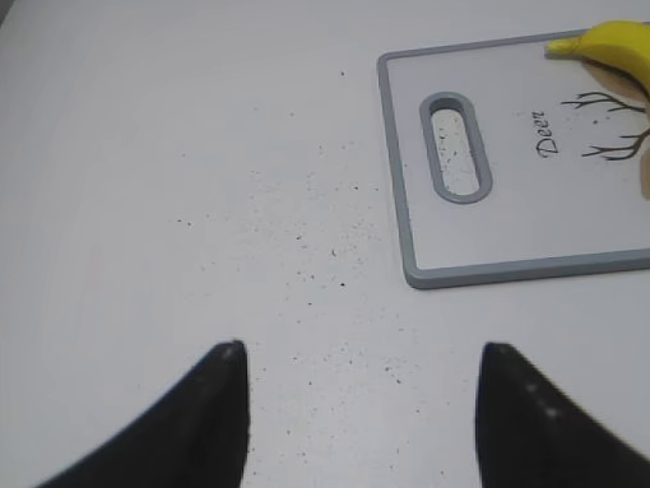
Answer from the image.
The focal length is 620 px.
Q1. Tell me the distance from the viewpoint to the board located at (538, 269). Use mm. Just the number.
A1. 378

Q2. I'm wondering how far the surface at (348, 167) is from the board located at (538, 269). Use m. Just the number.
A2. 0.154

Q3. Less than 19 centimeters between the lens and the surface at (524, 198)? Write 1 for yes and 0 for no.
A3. 0

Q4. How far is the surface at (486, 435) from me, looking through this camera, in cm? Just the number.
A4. 11.2

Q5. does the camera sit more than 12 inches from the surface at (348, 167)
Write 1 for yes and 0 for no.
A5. 1

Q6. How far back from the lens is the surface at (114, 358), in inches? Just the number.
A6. 15.2

